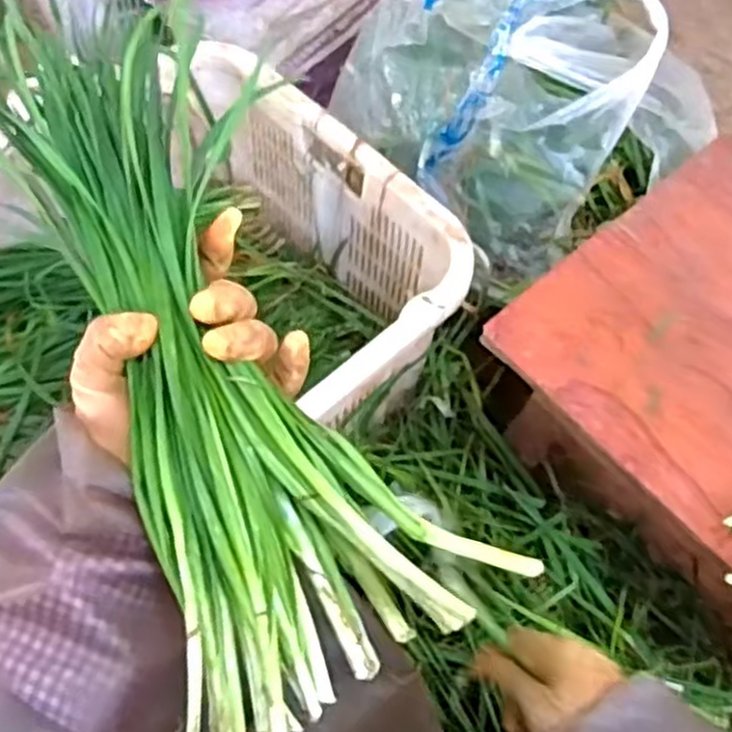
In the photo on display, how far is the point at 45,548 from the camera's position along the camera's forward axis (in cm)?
36.7

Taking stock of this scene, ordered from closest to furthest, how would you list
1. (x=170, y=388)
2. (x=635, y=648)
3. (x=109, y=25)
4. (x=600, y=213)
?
(x=170, y=388) < (x=635, y=648) < (x=600, y=213) < (x=109, y=25)

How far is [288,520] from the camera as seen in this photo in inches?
14.75

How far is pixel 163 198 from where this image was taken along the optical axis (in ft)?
1.33

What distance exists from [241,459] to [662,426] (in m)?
0.43

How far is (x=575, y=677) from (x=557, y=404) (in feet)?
0.83

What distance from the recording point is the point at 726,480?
0.63 m

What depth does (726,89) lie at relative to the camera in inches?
50.75

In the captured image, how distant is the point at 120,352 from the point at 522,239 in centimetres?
58.9

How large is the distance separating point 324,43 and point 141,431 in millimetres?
973

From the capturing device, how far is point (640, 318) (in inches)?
27.29

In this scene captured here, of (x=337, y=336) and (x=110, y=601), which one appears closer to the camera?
(x=110, y=601)

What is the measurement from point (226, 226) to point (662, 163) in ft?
1.91

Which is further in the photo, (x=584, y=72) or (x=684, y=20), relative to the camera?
(x=684, y=20)

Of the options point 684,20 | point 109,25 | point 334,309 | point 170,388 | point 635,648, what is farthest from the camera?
point 684,20

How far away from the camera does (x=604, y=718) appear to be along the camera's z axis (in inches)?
16.62

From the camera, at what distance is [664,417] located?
0.67m

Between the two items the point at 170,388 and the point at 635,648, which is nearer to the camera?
the point at 170,388

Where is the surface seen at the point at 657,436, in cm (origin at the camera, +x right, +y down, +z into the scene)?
(24.8, 6.0, 65.2)

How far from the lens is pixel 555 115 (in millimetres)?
781

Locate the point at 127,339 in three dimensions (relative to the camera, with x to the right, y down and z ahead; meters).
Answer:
(-0.118, -0.013, 0.373)

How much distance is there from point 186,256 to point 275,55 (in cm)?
87.7

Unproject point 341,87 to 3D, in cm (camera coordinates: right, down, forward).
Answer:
(-3.3, -37.6, 101.1)
